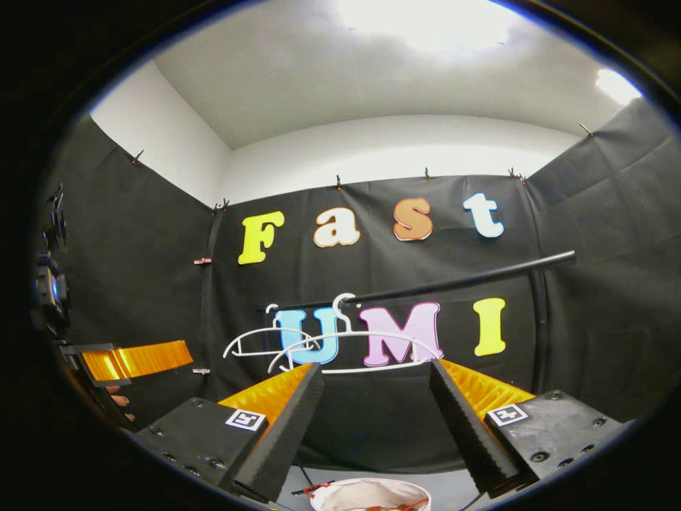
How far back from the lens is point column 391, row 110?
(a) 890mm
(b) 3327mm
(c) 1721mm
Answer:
(c)
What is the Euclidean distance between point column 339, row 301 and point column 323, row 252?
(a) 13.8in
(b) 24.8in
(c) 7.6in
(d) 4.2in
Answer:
(b)
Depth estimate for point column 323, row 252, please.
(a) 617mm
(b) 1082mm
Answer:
(b)
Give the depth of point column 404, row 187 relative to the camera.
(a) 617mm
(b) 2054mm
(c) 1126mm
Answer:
(c)
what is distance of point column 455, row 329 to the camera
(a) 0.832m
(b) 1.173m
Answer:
(a)
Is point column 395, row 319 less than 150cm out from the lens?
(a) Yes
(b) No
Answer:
(a)
